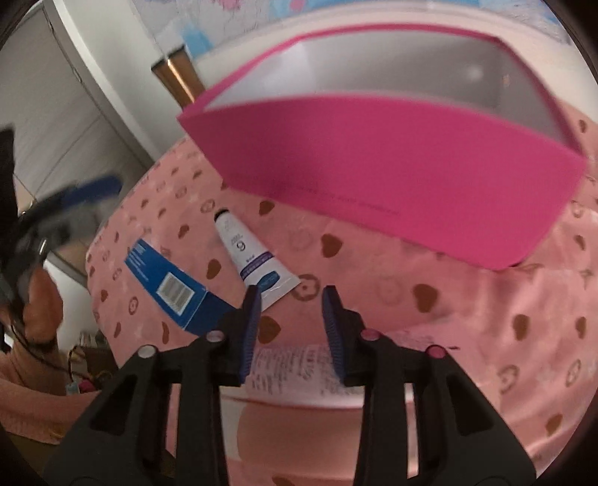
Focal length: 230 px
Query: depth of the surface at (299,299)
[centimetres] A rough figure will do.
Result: 15
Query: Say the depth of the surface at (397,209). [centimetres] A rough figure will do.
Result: 13
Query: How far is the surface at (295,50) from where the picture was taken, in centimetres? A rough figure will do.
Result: 26
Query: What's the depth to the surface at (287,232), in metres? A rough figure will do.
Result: 0.19
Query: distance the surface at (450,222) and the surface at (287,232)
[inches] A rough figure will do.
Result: 5
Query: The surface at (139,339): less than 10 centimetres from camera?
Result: No
